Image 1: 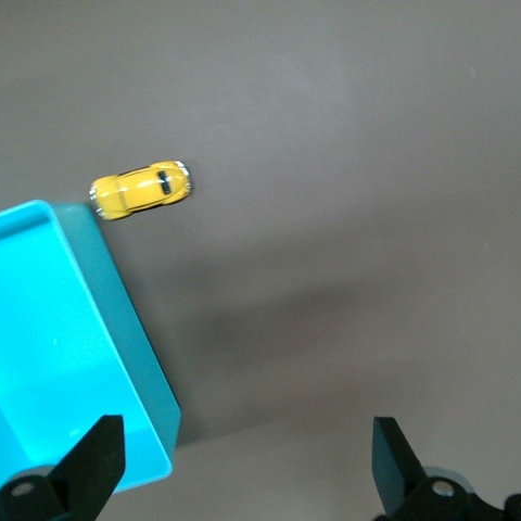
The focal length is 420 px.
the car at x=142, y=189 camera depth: 18.4 inches
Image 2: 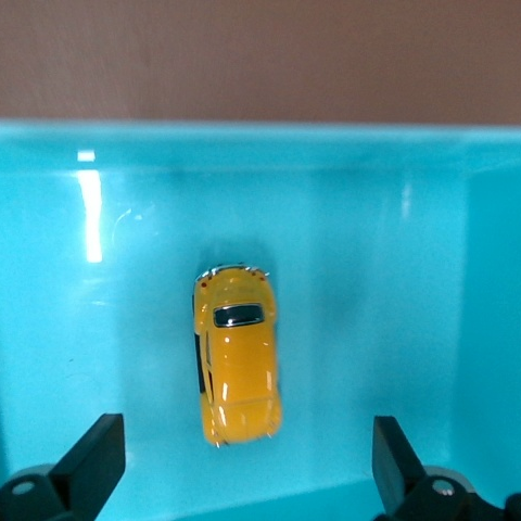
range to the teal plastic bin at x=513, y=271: 9.5 inches
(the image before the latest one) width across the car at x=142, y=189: 1.7 inches
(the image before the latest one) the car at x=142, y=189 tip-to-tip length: 4.4 inches
